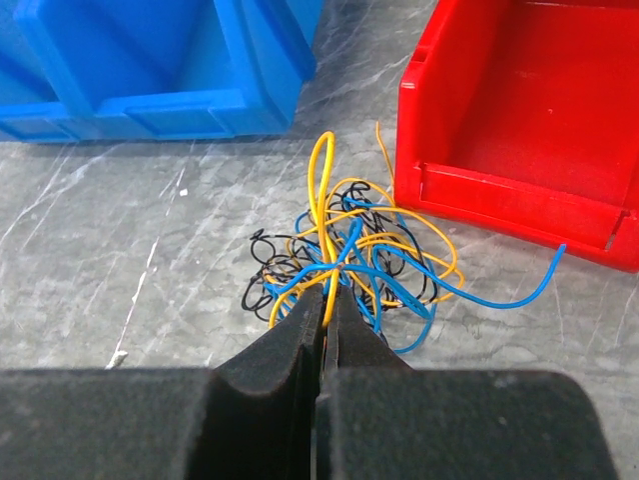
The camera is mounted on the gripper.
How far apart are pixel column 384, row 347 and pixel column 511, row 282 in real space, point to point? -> My estimate is 164 millimetres.
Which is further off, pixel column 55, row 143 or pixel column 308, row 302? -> Pixel column 55, row 143, by depth.
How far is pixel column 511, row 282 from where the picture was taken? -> 226 millimetres, roughly.
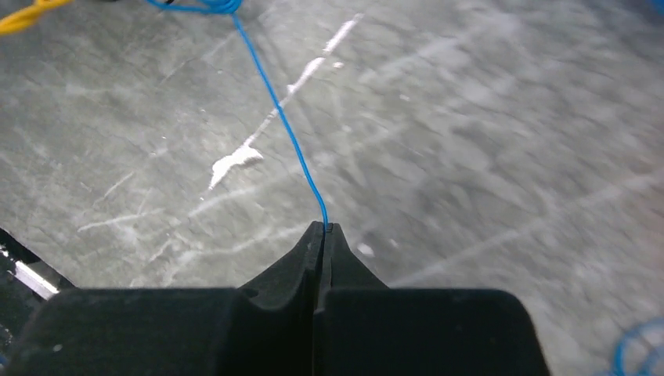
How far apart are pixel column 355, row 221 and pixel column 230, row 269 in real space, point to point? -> My estimate is 76 millimetres.
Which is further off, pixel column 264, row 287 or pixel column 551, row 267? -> Pixel column 551, row 267, by depth.
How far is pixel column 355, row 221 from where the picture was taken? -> 182 millimetres, roughly.
